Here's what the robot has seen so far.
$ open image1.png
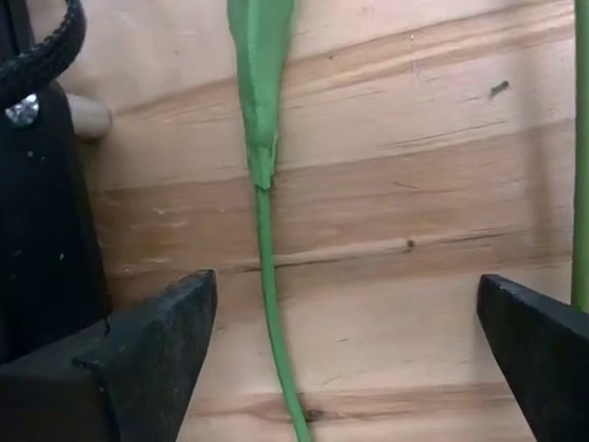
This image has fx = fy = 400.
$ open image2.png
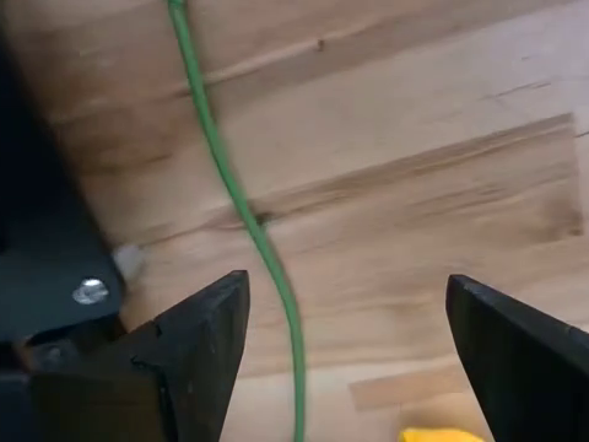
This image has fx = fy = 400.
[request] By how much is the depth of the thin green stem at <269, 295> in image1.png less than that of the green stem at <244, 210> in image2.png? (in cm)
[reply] 2.1 cm
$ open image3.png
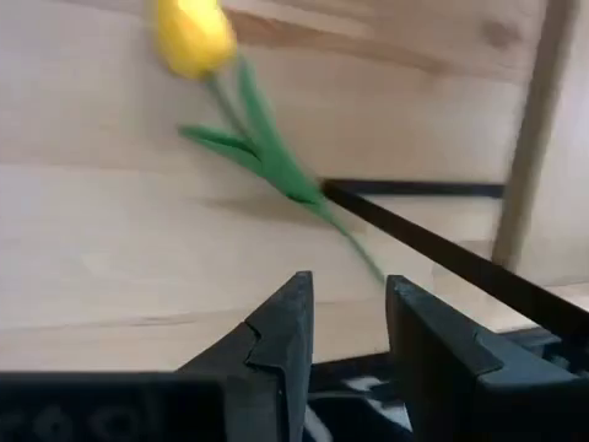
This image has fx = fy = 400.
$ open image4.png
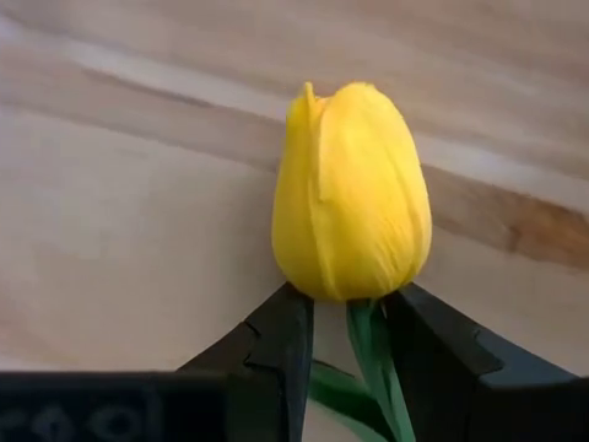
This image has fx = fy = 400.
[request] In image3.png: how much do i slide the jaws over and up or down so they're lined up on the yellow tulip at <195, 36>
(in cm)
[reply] left 6.7 cm; up 7.4 cm
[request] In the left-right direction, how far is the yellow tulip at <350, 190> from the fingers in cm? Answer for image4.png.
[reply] left 0.3 cm
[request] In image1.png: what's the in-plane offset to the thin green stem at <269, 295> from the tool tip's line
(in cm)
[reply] left 2.5 cm; down 0.6 cm
